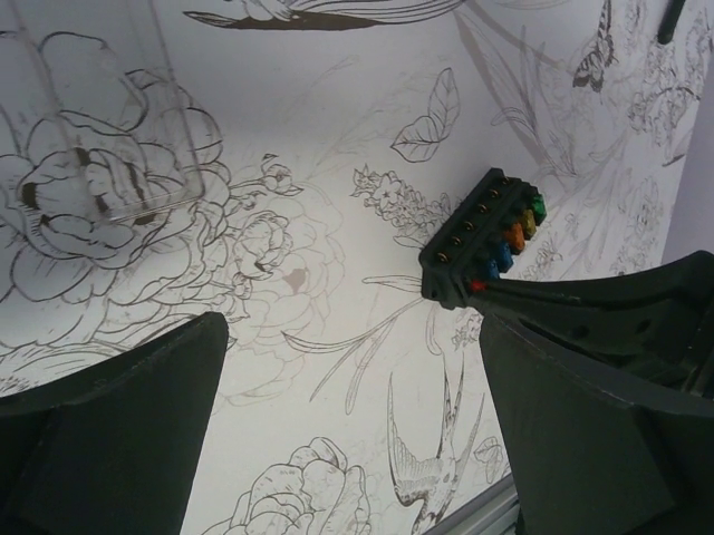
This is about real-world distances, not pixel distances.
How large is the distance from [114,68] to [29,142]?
0.122 feet

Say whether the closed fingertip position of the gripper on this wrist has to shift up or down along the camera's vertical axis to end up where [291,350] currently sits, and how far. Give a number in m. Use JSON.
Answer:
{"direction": "down", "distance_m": 0.024}

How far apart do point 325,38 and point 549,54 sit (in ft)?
0.70

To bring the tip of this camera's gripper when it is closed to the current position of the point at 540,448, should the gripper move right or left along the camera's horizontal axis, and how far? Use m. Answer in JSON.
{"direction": "right", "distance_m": 0.050}

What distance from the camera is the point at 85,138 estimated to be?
0.485ft

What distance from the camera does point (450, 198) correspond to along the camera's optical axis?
28.5cm

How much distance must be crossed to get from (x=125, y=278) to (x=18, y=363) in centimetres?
4.4

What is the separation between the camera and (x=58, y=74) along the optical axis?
13.9cm

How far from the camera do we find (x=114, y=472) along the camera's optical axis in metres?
0.08

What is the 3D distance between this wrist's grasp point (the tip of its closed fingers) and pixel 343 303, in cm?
9.3

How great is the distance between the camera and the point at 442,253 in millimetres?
271

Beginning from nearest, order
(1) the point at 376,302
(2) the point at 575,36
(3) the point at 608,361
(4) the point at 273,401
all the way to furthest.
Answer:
(3) the point at 608,361 < (4) the point at 273,401 < (1) the point at 376,302 < (2) the point at 575,36

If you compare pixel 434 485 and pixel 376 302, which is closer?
pixel 376 302

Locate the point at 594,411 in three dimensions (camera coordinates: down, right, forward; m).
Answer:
(0.026, 0.043, 0.079)

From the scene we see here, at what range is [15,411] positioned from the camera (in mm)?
65

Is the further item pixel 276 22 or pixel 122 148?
pixel 276 22

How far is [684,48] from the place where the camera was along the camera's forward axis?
1.719 ft

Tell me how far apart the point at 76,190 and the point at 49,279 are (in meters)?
0.03

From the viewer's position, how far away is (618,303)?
7.52 inches

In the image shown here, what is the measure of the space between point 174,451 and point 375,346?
170 millimetres

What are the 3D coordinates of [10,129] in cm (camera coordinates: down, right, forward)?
(-4.3, -10.8, 13.4)

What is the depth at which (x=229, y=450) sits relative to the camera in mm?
214

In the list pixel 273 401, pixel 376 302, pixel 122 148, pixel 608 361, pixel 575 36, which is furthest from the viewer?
pixel 575 36

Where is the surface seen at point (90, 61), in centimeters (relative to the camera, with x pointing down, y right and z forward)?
(-6.9, -8.9, 14.4)

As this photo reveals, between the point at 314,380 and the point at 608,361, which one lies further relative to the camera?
the point at 314,380

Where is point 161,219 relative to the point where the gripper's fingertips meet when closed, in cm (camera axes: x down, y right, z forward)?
(-3.8, -7.0, 2.0)

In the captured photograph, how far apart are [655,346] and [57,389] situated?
0.598ft
